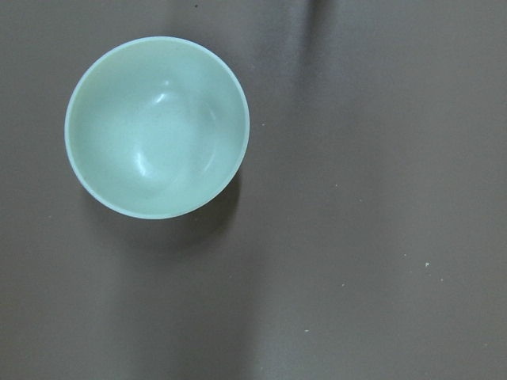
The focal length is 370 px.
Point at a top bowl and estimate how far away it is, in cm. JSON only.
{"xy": [157, 122], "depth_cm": 32.0}
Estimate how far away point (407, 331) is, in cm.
30.6
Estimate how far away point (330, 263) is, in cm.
31.1
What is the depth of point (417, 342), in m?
0.305
